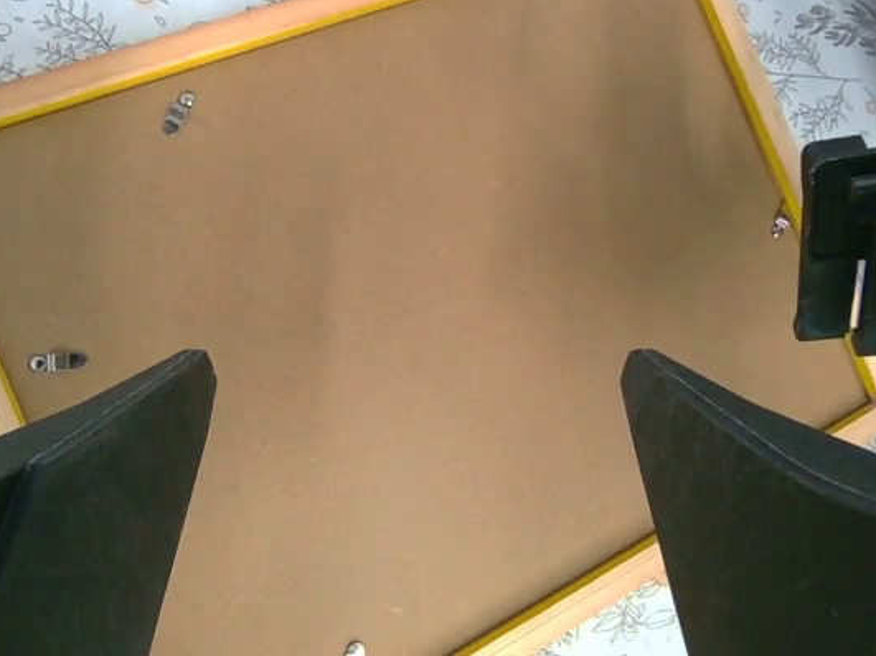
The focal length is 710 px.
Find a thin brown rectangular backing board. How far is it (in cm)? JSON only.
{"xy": [451, 203], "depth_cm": 36.9}
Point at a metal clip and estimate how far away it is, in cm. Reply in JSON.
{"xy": [56, 360], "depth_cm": 31.5}
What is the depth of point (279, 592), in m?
0.327
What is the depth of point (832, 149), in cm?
25.5
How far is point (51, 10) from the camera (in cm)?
33.0
